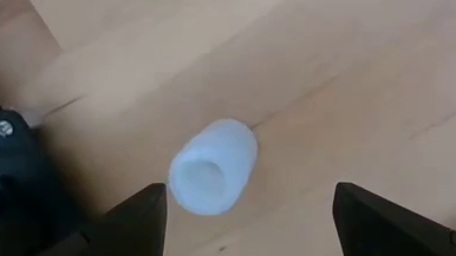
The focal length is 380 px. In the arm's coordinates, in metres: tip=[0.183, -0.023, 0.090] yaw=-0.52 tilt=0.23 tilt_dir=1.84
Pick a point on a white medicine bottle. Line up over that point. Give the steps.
White medicine bottle: at (213, 164)
Where the gripper would land: (264, 135)
Gap right in the image ≈ -0.019 m
Gap up in the image ≈ -0.003 m
Image right, in the arm's axes = (cos(yaw), sin(yaw)) = (cos(-0.52), sin(-0.52)) = (0.868, -0.497)
Image up, in the arm's axes = (-sin(yaw), cos(yaw)) = (0.497, 0.868)
Move = gap right × image right + gap up × image up = -0.019 × (0.868, -0.497) + (-0.003) × (0.497, 0.868) = (-0.018, 0.007) m
New position = tip + move = (0.183, -0.023) + (-0.018, 0.007) = (0.165, -0.016) m
Distance to move = √((-0.018)² + 0.007²) = 0.019 m
Lined up before moving (within 0.02 m)? 0.019 < 0.02, so yes
